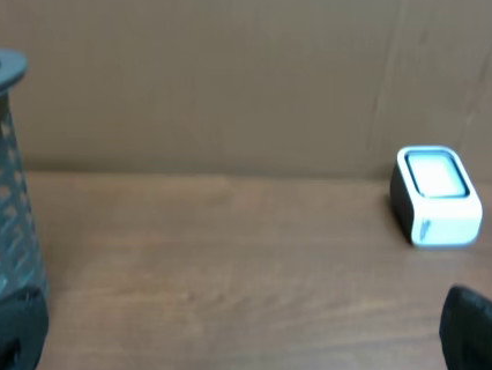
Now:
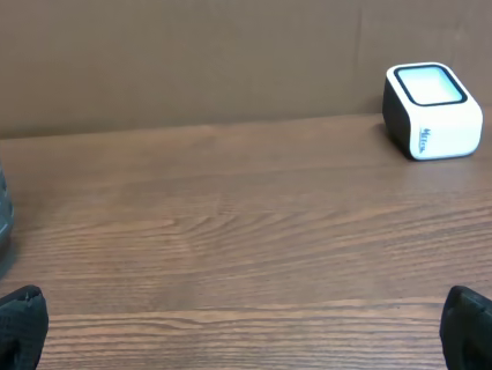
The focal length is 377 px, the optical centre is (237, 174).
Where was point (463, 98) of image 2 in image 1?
[466, 192]
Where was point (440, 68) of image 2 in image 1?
[448, 155]
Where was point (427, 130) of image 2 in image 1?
[429, 221]
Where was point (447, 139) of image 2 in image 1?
[447, 231]
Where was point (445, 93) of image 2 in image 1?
[449, 184]
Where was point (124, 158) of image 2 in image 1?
[143, 211]
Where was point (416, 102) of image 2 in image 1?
[421, 192]
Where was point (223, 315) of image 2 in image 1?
out of view
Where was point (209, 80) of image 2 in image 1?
[228, 136]
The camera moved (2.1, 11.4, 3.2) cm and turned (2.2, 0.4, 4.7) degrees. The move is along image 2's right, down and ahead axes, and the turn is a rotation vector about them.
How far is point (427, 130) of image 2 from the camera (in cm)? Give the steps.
In image 1: (429, 221)
Lens distortion: small
Without the rotation = (429, 221) rotated by (-2.2, -0.4, -4.7) degrees = (430, 220)
Disparity in y = 220 − 130 = 90 px
Pixels from centre = 220 − 174 = 46 px
Depth = (focal length × move down − pixels from centre × move ahead) ÷ disparity = (377 × 11.4 − 46 × 3.2) ÷ 90 = (4297.8 − 147.2) ÷ 90 = 4150.6 ÷ 90 = 46.1 cm
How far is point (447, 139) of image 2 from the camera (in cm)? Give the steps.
In image 1: (447, 231)
Lens distortion: small
Without the rotation = (447, 231) rotated by (-2.2, -0.4, -4.7) degrees = (449, 228)
Disparity in y = 228 − 139 = 89 px
Pixels from centre = 228 − 174 = 54 px
Depth = (focal length × move down − pixels from centre × move ahead) ÷ disparity = (377 × 11.4 − 54 × 3.2) ÷ 89 = (4297.8 − 172.8) ÷ 89 = 4125 ÷ 89 = 46.3 cm
